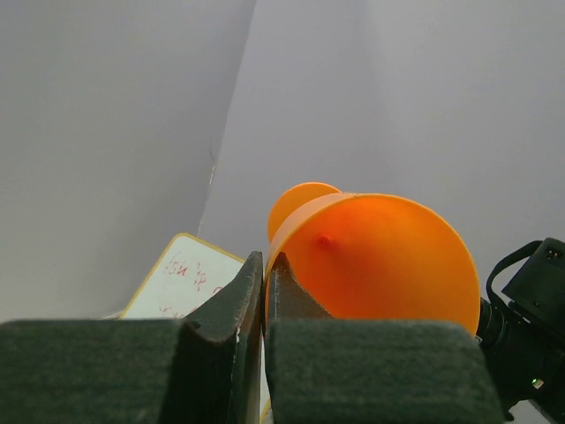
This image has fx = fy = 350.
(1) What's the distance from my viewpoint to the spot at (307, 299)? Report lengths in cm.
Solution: 9.4 centimetres
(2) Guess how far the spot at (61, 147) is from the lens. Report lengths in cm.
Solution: 56.7 centimetres
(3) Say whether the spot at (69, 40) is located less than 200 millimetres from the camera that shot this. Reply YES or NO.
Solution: NO
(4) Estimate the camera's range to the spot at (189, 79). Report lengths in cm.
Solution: 73.3 centimetres
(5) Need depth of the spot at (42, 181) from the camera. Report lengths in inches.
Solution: 22.2 inches
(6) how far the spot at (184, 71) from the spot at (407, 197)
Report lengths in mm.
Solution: 524 millimetres
